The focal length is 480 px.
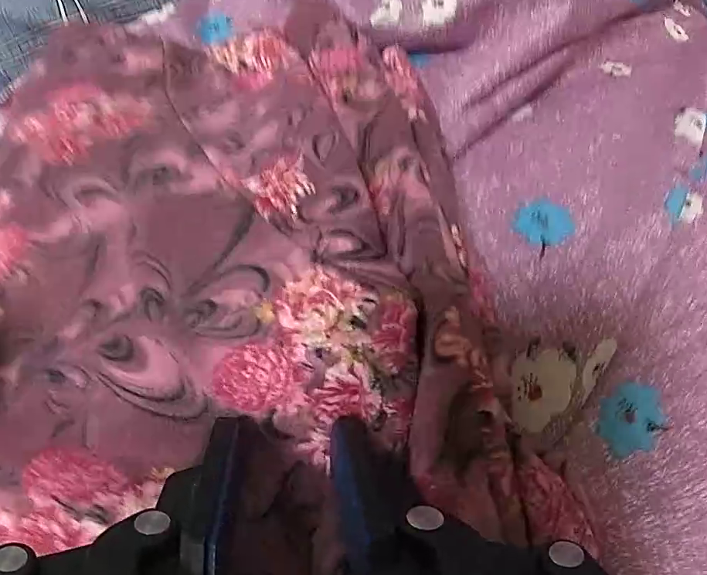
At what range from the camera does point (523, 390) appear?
0.14 m

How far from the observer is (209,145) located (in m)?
0.17

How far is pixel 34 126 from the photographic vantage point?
0.17m

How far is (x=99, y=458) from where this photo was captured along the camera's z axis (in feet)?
0.37

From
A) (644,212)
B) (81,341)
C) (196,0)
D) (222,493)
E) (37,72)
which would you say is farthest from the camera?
(196,0)

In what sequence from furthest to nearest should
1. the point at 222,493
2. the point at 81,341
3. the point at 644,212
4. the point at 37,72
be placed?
the point at 37,72, the point at 644,212, the point at 81,341, the point at 222,493

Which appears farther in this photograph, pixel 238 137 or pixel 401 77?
pixel 401 77

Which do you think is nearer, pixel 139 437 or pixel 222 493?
pixel 222 493

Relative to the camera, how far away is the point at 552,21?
8.01 inches

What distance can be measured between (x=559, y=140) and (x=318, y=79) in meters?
0.11

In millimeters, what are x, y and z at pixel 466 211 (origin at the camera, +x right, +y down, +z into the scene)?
(44, -29, 178)

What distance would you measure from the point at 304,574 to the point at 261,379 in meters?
0.05

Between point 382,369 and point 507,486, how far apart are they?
0.144 feet

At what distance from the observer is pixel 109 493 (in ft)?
0.35

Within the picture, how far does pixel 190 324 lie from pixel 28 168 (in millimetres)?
117

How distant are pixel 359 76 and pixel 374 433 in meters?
0.14

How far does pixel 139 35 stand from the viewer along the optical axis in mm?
214

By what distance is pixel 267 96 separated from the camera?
0.627ft

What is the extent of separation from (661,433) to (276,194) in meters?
0.14

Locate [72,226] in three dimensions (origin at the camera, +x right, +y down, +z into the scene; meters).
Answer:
(-0.098, -0.023, 0.145)

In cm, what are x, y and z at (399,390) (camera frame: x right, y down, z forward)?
(1.2, 2.6, 12.0)

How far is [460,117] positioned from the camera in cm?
20.4

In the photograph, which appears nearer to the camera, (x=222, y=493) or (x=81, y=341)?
(x=222, y=493)
